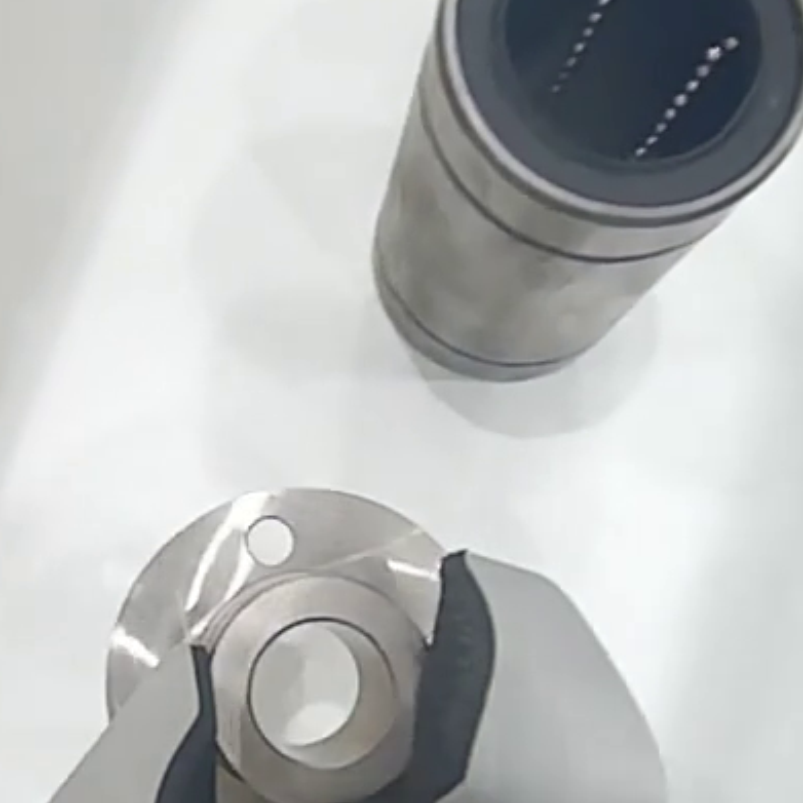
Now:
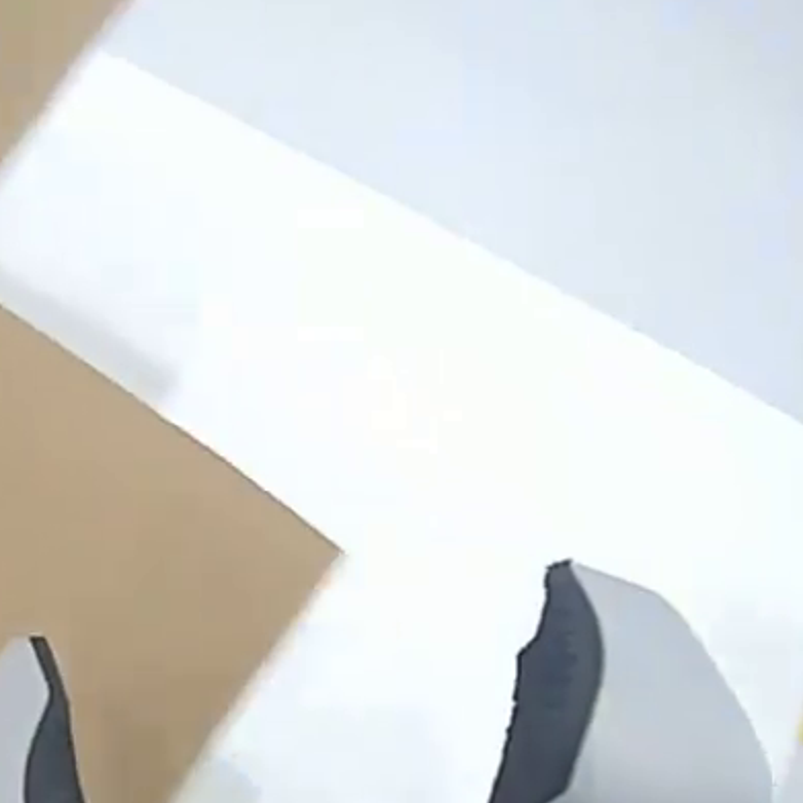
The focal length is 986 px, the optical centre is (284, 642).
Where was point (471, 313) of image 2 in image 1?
out of view
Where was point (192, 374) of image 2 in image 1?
out of view
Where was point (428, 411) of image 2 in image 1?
out of view
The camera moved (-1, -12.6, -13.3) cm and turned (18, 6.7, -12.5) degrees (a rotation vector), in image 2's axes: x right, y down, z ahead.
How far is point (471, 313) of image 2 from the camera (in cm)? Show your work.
In image 1: out of view, so can't triangulate
Depth ≈ 45.7 cm
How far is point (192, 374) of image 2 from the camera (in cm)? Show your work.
In image 1: out of view, so can't triangulate
Depth ≈ 41.7 cm
